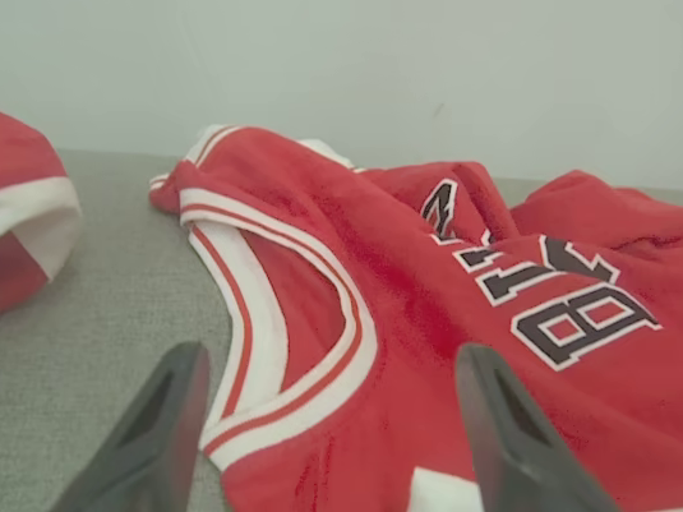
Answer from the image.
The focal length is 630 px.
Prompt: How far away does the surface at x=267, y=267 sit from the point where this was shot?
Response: 27.6 cm from the camera.

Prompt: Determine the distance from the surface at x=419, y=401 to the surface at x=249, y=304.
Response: The distance is about 8.2 cm.

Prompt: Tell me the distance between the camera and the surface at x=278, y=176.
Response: Its depth is about 30.6 cm.

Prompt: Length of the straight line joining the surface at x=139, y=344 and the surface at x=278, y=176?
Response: Straight line: 11.1 cm.

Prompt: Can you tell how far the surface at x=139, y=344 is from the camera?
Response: Estimated at 23.7 cm.

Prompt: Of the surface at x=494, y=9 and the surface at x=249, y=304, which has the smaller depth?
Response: That would be the surface at x=249, y=304.

